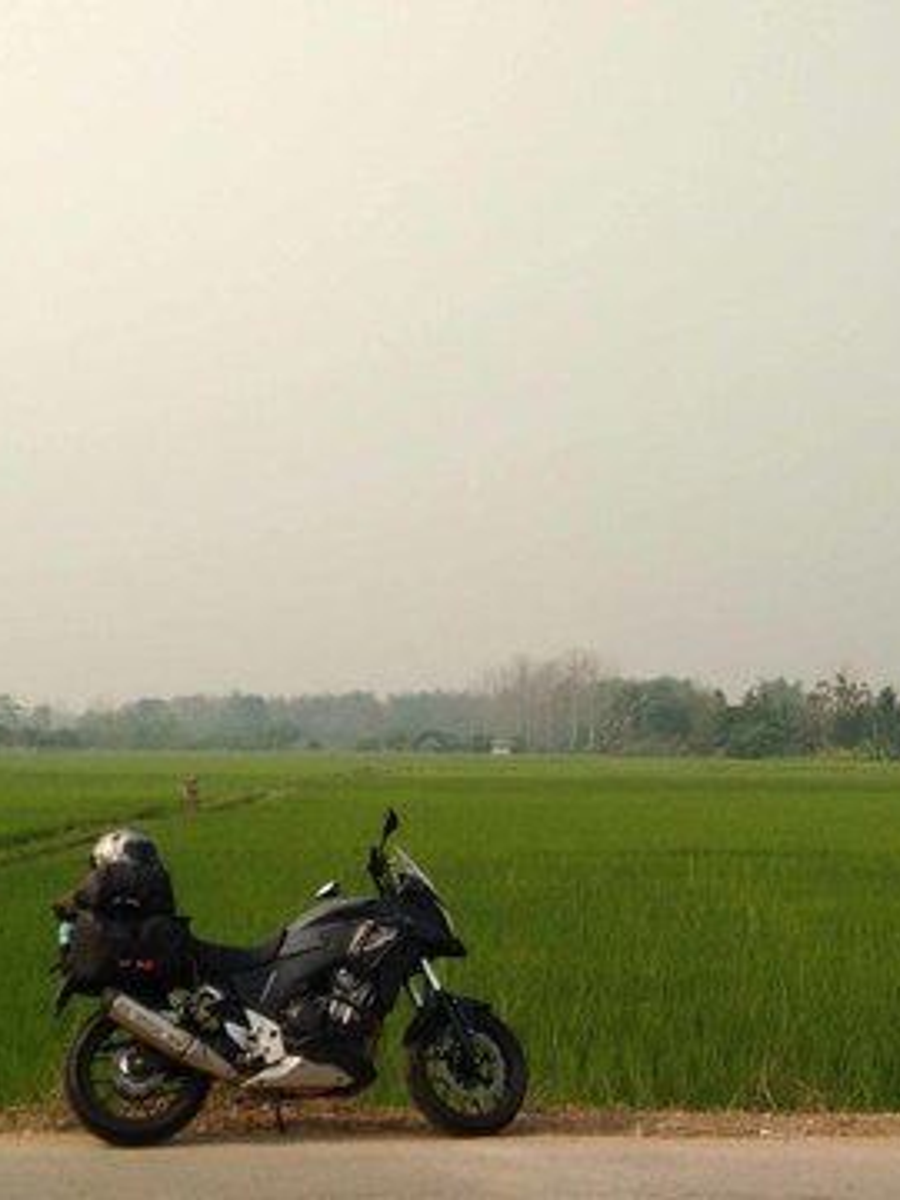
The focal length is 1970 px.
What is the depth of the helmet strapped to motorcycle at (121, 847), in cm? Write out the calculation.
Edges: (88, 856), (161, 853)
Actual size ≈ 26.6 cm
Size in the image = √((161 − 88)² + (856 − 853)²) = 73 px
Distance = focal length × actual size / size in the image = 1970 × 26.6 / 73 = 717.8 cm
